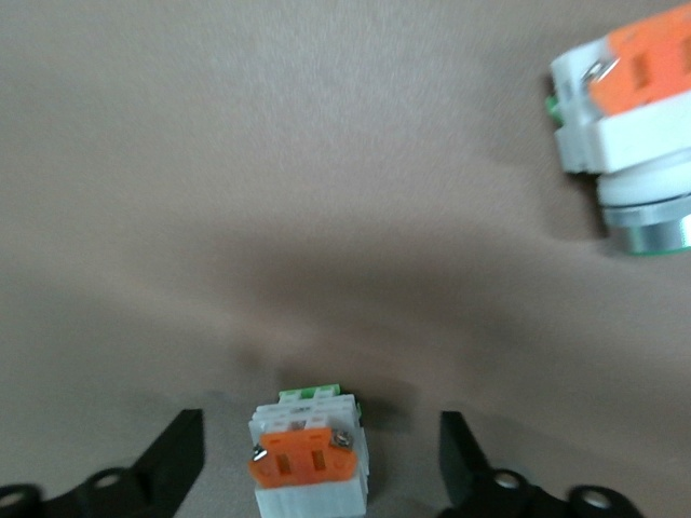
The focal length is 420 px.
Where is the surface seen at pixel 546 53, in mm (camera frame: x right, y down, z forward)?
(62, -66, 129)

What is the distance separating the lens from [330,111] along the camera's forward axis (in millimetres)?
138

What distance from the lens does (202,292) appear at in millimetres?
156

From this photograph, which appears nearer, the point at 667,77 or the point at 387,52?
the point at 667,77

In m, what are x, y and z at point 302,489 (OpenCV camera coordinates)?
(-0.015, 0.075, 0.138)

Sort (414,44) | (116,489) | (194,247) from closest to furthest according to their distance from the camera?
(116,489) < (414,44) < (194,247)

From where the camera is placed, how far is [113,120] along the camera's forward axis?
144 millimetres

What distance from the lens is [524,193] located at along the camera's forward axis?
0.139 m

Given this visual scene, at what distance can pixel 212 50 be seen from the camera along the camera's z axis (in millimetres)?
136

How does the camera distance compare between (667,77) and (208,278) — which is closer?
(667,77)

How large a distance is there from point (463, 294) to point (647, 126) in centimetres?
7.2

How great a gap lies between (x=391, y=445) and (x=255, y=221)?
0.101 meters

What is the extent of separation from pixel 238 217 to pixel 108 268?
5.5 centimetres

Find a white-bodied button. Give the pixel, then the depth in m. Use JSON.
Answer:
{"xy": [308, 469], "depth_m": 0.137}

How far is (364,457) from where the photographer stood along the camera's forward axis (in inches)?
5.84

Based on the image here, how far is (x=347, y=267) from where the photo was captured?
149 millimetres

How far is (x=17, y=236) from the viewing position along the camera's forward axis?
0.513 feet
